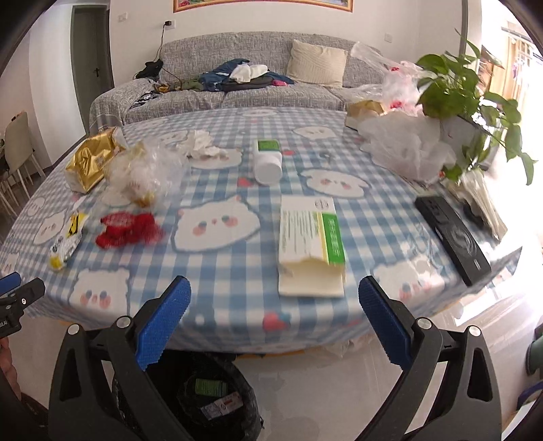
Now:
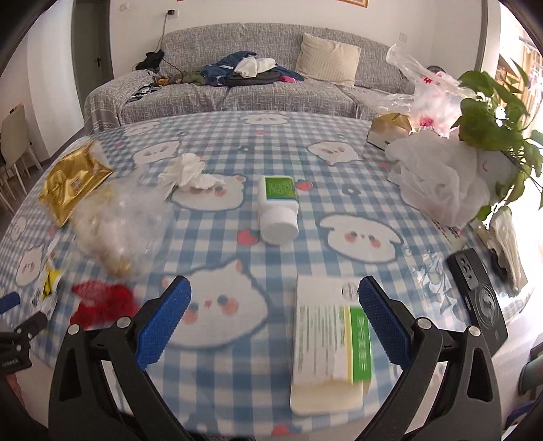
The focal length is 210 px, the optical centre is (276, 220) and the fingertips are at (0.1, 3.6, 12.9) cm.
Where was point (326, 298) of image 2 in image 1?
[303, 206]
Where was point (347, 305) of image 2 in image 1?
[319, 212]
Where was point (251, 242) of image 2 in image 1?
[248, 184]
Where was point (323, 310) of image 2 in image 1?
[300, 213]
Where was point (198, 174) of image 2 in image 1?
[207, 144]
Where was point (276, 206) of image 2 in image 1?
[266, 155]
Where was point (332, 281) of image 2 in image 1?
[307, 198]
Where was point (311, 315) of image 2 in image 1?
[291, 216]
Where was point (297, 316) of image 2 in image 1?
[281, 217]
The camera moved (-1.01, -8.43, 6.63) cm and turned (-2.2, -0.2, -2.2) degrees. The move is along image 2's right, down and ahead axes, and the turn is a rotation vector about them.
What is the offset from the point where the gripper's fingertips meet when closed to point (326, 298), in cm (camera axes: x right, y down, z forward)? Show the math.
In image 1: (303, 206)
Lens distortion: small
Corrected for the turn = (303, 206) rotated by (2.2, 0.2, 2.2) degrees = (305, 199)
Parallax in y = 199 − 298 = -99 px
Pixels from centre = 199 − 220 = -21 px
Depth = (focal length × move down − pixels from centre × move ahead) ÷ parallax = (210 × (-8.43) − (-21) × 6.63) ÷ (-99) = (-1770.3 − (-139.23)) ÷ (-99) = -1631.07 ÷ (-99) = 16.5 cm
Right of the camera ≈ 4.2 cm
Down from the camera ≈ 6.5 cm
From the fingertips = (right, down, depth) − fingertips = (4.2, 6.5, 16.5) − (0.1, 3.6, 12.9) = (4.1, 2.9, 3.6) cm
If I closed now, would that point be between the fingertips? no
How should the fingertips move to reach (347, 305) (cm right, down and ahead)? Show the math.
In image 1: (319, 212)
Lens distortion: too large to triangulate
Estimated depth ≈ 15.2 cm
Right of the camera ≈ 5.7 cm
Down from the camera ≈ 6.8 cm
From the fingertips = (right, down, depth) − fingertips = (5.7, 6.8, 15.2) − (0.1, 3.6, 12.9) = (5.6, 3.2, 2.3) cm
If I closed now, would that point be between the fingertips? no
